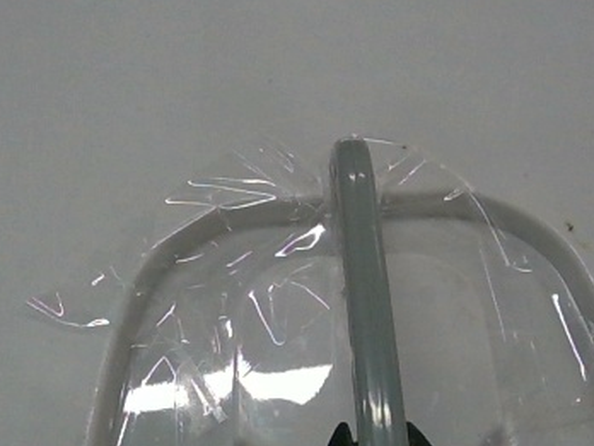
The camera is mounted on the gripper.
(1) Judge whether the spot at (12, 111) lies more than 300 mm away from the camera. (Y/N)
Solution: N.
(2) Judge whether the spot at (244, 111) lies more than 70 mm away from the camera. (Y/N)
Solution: Y.
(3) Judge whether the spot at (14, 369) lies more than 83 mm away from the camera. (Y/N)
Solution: Y.
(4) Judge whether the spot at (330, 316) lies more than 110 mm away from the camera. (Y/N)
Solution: Y.
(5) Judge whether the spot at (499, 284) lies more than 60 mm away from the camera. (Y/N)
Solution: Y.
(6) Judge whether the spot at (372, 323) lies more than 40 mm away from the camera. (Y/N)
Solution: Y.
